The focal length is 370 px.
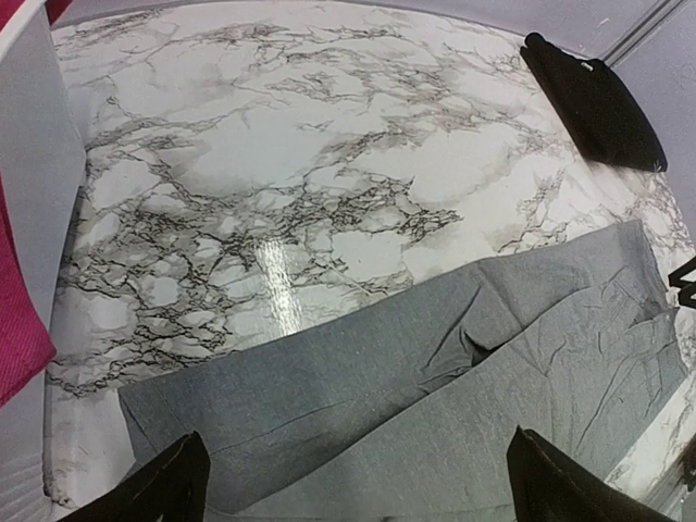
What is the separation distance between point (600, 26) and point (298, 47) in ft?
2.062

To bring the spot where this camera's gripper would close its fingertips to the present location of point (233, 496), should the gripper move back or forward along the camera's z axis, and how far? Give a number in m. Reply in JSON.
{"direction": "forward", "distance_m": 0.097}

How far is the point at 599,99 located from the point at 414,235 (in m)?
0.450

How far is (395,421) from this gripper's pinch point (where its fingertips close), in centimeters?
15.9

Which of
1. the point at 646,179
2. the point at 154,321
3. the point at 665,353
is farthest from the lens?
the point at 646,179

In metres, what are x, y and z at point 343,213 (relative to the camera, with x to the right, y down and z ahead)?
(-0.009, -0.043, 0.290)

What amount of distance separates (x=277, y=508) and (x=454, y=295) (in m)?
0.205

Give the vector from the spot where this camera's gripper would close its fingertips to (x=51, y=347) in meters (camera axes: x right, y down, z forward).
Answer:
(-0.112, -0.024, 0.008)

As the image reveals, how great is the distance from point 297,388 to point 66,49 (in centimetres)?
41.9

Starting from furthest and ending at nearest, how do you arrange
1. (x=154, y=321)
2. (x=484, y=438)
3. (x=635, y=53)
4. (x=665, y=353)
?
(x=635, y=53), (x=665, y=353), (x=484, y=438), (x=154, y=321)

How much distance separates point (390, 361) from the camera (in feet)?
0.853

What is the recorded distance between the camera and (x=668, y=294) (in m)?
0.407

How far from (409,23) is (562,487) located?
1.665 ft

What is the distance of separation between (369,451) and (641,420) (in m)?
0.352

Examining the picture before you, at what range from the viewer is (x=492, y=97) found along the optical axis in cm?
40.0

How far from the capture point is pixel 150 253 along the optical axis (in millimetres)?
237

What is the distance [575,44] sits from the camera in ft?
1.828

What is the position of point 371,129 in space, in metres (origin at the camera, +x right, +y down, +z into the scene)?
(0.015, -0.129, 0.326)

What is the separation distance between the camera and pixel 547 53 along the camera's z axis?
44.2 centimetres

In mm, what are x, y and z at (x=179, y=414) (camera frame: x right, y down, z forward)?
(-109, 92, 199)

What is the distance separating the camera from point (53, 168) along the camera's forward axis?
169 millimetres

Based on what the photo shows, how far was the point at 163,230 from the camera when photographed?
0.805ft

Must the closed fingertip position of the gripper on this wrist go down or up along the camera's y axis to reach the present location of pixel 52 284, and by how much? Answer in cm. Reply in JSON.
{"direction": "up", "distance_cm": 4.3}

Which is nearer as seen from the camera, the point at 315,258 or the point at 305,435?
the point at 305,435

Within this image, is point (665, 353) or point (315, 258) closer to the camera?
point (315, 258)

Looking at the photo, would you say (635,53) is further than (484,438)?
Yes

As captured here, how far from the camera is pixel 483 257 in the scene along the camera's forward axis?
0.317 metres
